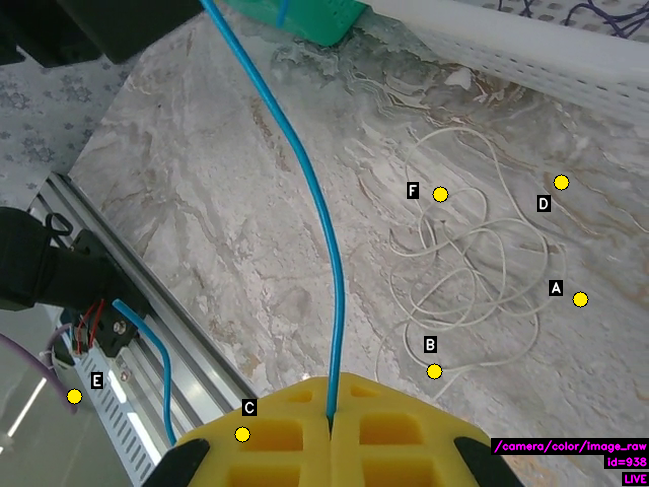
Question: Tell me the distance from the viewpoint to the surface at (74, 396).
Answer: It's about 43.7 cm away.

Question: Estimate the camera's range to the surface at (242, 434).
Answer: Close to 6.7 cm.

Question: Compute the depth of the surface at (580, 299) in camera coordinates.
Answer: Somewhere near 21.9 cm.

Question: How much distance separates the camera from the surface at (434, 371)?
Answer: Around 24.6 cm.

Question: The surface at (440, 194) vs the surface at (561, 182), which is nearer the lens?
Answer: The surface at (561, 182) is closer.

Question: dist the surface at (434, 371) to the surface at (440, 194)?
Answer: That's roughly 12.1 cm.

